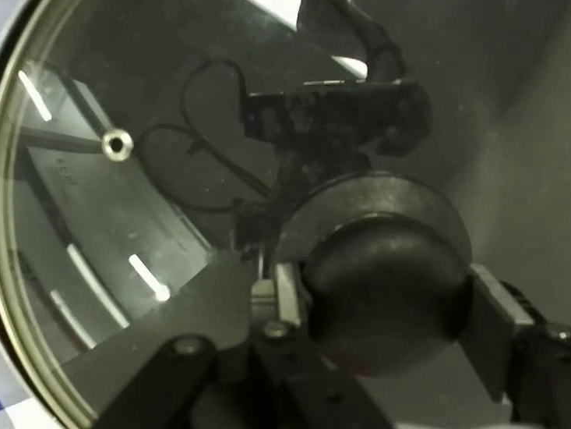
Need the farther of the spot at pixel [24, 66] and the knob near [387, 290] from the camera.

the spot at pixel [24, 66]

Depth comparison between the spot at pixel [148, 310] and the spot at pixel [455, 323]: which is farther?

the spot at pixel [148, 310]

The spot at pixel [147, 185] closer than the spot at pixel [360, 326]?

no

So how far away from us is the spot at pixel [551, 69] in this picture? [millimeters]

190 mm

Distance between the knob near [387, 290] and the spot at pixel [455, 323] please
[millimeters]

22 mm

